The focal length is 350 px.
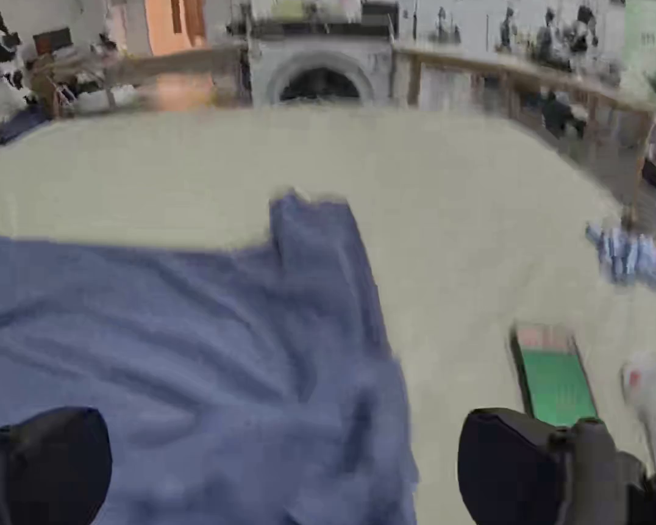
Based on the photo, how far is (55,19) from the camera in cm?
338.6

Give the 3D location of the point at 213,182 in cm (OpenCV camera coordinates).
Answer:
(-18.7, -13.1, 53.7)

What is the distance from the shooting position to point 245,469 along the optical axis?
7.95 inches

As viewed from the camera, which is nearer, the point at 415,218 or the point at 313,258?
the point at 313,258

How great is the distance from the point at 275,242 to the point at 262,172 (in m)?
0.228

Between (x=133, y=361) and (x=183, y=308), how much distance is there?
0.070 metres

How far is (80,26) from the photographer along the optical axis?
3864mm

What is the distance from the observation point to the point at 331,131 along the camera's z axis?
755mm

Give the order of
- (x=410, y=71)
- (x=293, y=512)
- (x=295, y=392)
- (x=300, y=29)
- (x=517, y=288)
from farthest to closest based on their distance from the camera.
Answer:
1. (x=410, y=71)
2. (x=300, y=29)
3. (x=517, y=288)
4. (x=295, y=392)
5. (x=293, y=512)

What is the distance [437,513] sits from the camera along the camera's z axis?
0.194 m

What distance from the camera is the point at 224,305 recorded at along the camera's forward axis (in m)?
0.309

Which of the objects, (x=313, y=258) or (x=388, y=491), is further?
(x=313, y=258)

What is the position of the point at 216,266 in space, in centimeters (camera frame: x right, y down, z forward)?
(-11.5, 0.5, 34.7)

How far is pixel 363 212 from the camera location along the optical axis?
47.9cm

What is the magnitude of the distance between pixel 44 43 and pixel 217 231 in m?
5.613

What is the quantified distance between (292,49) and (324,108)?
20.19 inches

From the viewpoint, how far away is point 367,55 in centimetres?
123.9

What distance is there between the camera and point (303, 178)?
21.83 inches

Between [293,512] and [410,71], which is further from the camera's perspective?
[410,71]

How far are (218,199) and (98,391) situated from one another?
334 millimetres

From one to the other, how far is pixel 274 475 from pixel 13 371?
0.259 m

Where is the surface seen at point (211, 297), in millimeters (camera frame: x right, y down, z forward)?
(-109, 34, 314)

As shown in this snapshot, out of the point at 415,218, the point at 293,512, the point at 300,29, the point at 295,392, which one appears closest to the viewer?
the point at 293,512
